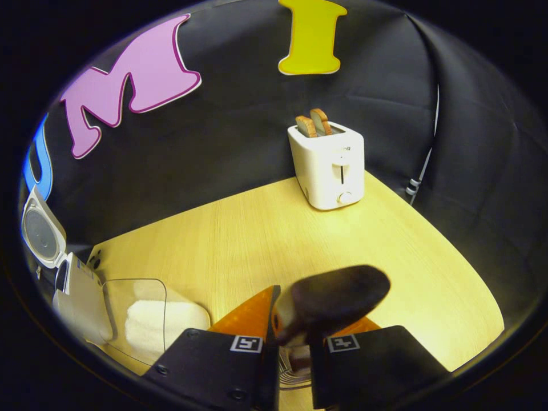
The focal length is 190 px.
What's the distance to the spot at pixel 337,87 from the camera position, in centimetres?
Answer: 36.8 cm
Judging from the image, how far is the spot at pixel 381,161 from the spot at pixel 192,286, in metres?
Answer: 0.636 m
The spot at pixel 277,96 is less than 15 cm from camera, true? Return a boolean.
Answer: false
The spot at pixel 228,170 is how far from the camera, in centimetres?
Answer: 46.8 cm
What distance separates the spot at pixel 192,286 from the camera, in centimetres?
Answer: 29.9 cm
